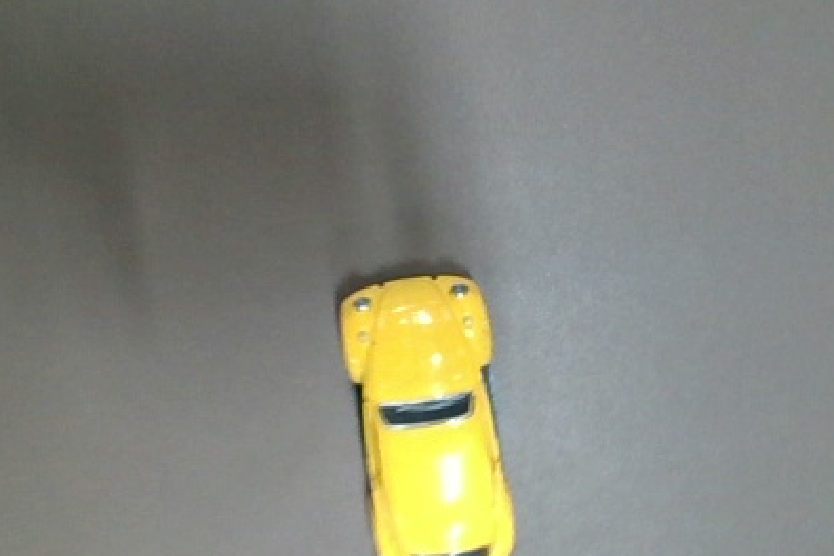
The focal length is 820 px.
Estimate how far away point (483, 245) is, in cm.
25.9
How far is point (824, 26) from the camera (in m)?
0.253
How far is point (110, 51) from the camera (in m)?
0.246
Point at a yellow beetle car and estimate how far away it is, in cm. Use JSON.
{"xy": [413, 331], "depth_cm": 22.5}
